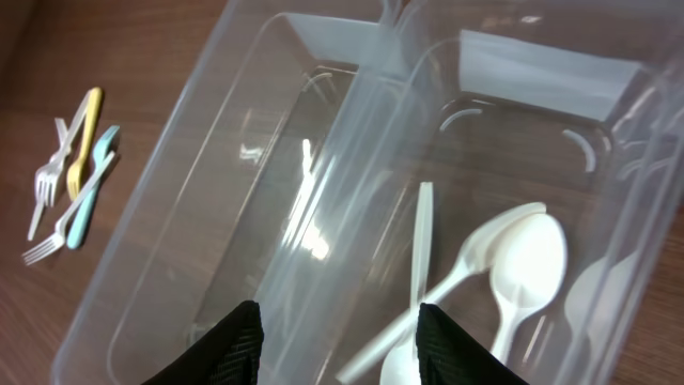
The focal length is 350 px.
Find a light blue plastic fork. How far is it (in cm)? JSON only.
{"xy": [77, 231], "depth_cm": 40.8}
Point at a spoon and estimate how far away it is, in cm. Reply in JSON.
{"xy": [528, 271], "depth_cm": 20.3}
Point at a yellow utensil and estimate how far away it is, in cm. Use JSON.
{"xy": [75, 175], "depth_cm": 43.3}
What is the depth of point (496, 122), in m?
0.246
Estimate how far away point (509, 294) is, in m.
0.207
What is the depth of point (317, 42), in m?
0.285
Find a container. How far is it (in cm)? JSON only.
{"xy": [507, 101], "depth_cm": 23.4}
